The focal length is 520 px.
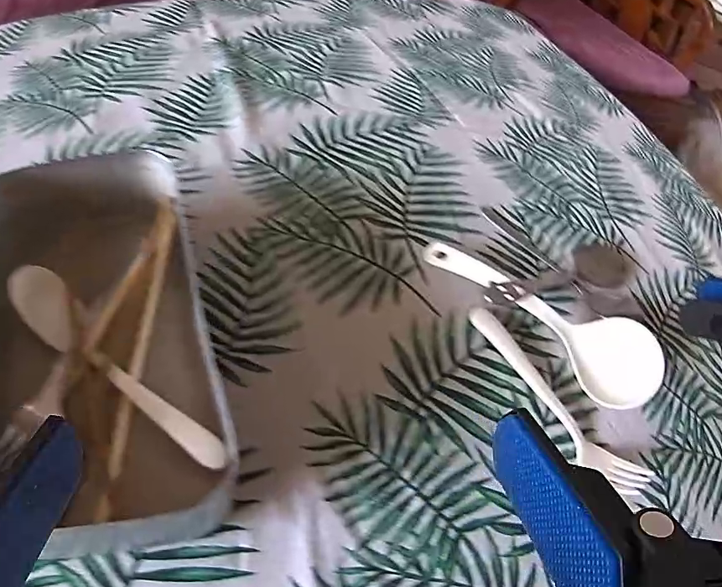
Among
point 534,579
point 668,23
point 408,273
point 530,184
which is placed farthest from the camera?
point 668,23

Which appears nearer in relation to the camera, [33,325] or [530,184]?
[33,325]

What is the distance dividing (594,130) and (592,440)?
1.231ft

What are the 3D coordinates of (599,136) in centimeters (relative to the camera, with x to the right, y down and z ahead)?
(26.6, -16.7, 50.6)

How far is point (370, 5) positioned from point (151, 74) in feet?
1.098

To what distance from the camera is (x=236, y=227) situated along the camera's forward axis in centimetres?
32.0

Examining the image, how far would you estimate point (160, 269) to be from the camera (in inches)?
11.00

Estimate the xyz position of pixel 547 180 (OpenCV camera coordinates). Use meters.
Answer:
(0.166, -0.096, 0.425)

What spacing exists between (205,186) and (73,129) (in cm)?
13.7

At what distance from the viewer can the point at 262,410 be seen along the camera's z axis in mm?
249

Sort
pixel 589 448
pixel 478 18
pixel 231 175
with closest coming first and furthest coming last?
pixel 589 448, pixel 231 175, pixel 478 18

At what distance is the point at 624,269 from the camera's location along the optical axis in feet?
1.201

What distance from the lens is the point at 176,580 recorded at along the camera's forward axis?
18.8 centimetres

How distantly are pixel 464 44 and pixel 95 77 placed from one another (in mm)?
435

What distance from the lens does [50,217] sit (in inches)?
10.72

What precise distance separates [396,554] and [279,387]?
103mm

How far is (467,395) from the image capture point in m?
0.277

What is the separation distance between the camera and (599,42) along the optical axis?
1009 mm

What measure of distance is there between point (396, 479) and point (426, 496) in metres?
0.018

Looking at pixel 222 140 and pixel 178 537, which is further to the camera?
pixel 222 140

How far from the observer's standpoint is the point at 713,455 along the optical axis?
28.1 cm

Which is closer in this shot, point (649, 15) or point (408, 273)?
point (408, 273)

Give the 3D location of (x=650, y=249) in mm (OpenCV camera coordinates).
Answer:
(255, -35, 400)
